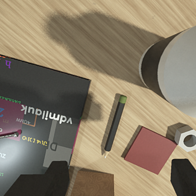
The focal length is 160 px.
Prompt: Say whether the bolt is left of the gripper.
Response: yes

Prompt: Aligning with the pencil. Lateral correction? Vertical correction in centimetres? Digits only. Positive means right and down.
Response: [-0.3, -0.9]

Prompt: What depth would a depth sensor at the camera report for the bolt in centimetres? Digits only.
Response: 18.8

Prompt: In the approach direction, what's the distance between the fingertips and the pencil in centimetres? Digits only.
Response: 6.9

